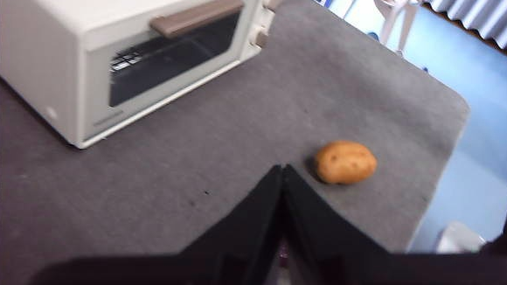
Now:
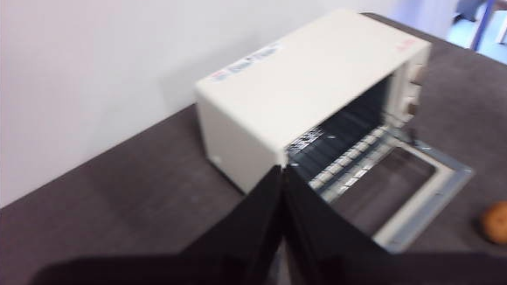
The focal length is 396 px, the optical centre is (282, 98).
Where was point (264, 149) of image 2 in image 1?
[61, 29]
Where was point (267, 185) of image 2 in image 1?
on the gripper
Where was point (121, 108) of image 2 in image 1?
out of view
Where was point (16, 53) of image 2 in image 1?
out of view
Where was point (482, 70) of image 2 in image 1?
[330, 24]
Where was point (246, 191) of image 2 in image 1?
[34, 105]
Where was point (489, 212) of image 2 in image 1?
[324, 150]
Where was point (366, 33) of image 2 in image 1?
out of view
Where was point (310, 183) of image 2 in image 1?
[129, 102]
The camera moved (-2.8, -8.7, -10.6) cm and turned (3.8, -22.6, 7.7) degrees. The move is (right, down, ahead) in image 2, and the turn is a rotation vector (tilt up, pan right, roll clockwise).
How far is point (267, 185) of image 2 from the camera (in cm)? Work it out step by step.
Match in image 1: it moves with the camera, so can't triangulate
Depth: about 11.1 cm
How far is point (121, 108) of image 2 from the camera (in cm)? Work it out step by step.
Match in image 1: out of view, so can't triangulate
Depth: about 78.2 cm
